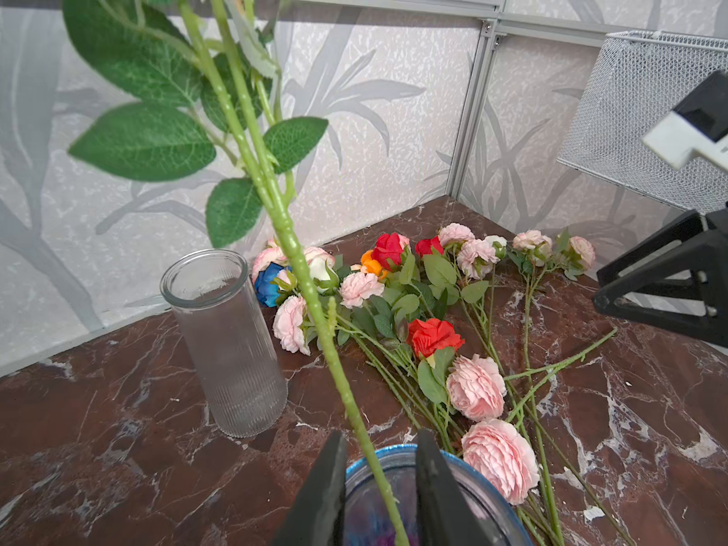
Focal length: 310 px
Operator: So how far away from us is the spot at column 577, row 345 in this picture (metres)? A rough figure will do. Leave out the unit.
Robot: 0.48
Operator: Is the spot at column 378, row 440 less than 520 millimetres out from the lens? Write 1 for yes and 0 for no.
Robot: 1
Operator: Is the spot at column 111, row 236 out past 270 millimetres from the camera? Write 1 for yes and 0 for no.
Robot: 1
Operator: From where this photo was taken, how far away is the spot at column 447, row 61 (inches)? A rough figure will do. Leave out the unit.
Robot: 25
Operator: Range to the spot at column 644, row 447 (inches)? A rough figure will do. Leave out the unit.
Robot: 15
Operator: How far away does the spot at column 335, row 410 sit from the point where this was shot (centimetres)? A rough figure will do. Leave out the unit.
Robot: 39
